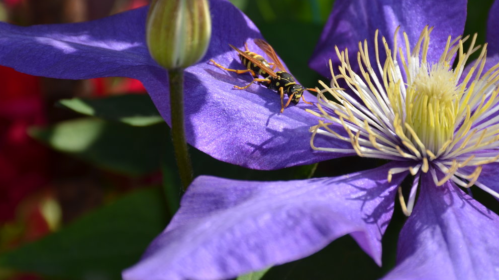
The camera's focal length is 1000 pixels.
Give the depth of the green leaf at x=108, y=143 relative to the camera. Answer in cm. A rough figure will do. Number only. 19
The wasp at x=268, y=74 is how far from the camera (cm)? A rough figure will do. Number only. 15
